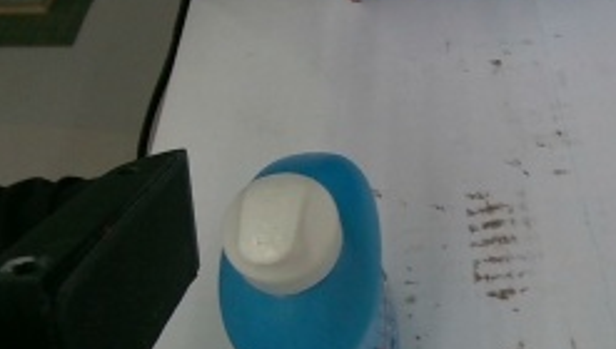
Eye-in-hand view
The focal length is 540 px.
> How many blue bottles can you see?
Just one
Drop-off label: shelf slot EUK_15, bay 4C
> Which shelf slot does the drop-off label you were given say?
The label says shelf slot EUK_15.
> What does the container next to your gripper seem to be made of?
It seems to be made of plastic.
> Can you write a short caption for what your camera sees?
A blue bottle with a white cap stands on a marked white surface beside a black gripper finger.
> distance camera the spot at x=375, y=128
approximately 38.8 cm
